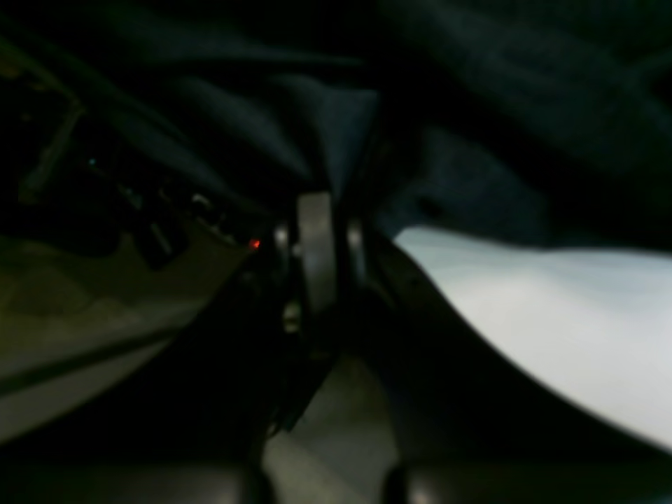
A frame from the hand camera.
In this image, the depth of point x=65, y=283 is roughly 1113 millimeters.
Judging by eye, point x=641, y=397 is 132 millimeters from the camera.
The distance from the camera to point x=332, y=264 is 101 millimeters.
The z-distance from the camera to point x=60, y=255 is 1120 millimeters.
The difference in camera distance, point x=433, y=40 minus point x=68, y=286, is -984 millimeters.
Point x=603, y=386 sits 134 millimeters from the camera.
